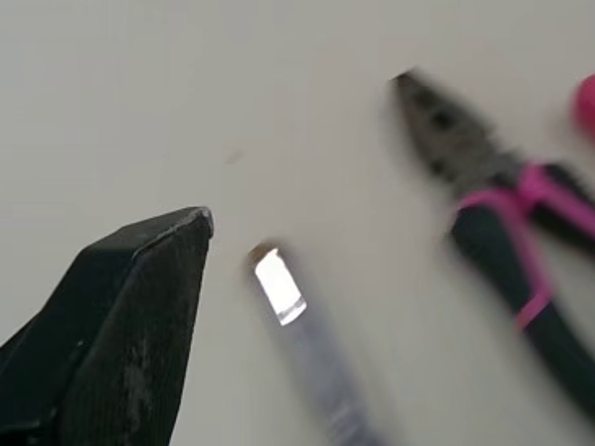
Input: Depth to pixel x=577, y=337, please. Give it in centimetres.
Output: about 17.4 cm
Input: Pixel x=96, y=275 — depth (centimetres)?
Output: about 7.4 cm
Input: Give me the direct distance from pixel x=528, y=311 to pixel x=577, y=337. Give it in centimetres.
Output: about 1.5 cm
